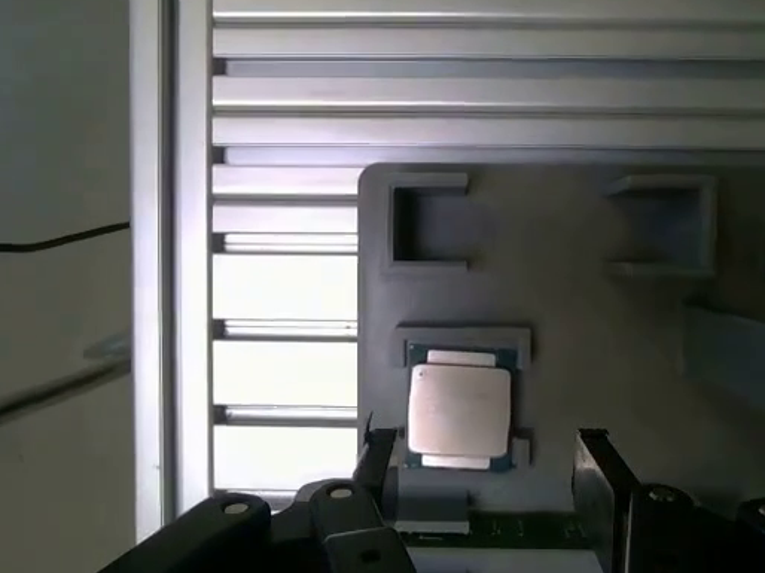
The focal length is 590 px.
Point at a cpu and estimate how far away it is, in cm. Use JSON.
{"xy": [459, 411], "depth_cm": 24.5}
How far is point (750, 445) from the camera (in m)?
0.261
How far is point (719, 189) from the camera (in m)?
0.257
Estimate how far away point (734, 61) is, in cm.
26.0
